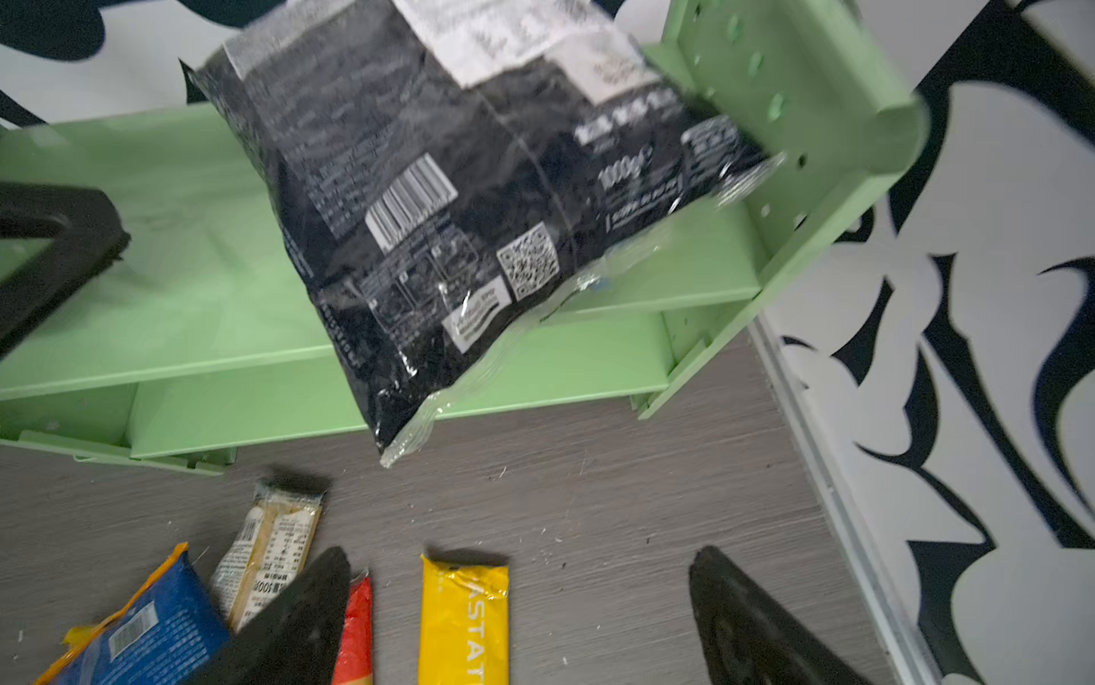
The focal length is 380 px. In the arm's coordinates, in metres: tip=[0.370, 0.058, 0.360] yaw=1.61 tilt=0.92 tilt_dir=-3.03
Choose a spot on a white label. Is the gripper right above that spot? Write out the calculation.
White label: pixel (469, 319)
Going straight down, the gripper lands at: (554, 548)
Gap right in the picture ≈ -0.023 m
Gap up in the picture ≈ 0.081 m
Picture right, in the arm's axes = (cos(yaw), sin(yaw)) = (cos(1.61), sin(1.61)) = (-0.039, 0.999)
Picture up, in the arm's axes = (-sin(yaw), cos(yaw)) = (-0.999, -0.039)
Move = gap right * picture right + gap up * picture up = -0.023 * (-0.039, 0.999) + 0.081 * (-0.999, -0.039) = (-0.080, -0.026) m
Goal = tip + move = (0.370, 0.058) + (-0.080, -0.026) = (0.290, 0.032) m
Length of the move = sqrt((-0.080)^2 + (-0.026)^2) = 0.084 m
Lined up (within 0.02 m)? 0.084 >= 0.02, so no
